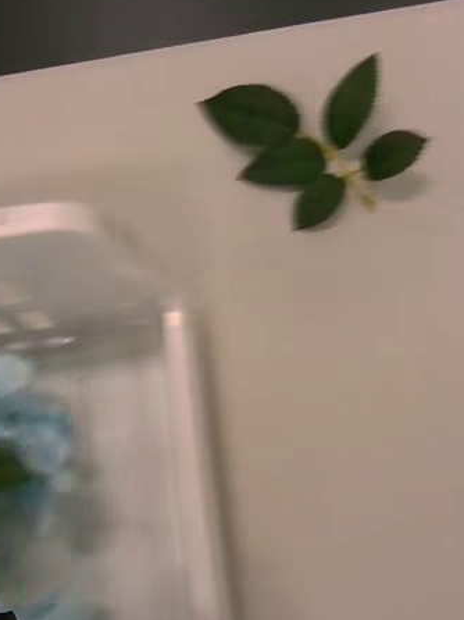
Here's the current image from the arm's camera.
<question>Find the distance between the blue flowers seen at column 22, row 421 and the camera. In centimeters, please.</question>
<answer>I'd estimate 32.6 cm.</answer>
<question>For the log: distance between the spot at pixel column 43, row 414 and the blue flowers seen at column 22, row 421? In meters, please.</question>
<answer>Roughly 0.012 m in a straight line.</answer>
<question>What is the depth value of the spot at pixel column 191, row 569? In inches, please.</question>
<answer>I'd say 10.9 in.</answer>
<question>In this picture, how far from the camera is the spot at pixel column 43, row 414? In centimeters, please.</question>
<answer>I'd estimate 33.1 cm.</answer>
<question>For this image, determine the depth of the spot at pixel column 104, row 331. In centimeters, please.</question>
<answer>It's roughly 34.5 cm from the lens.</answer>
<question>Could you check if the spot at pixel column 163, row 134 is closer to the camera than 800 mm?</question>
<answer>Yes</answer>
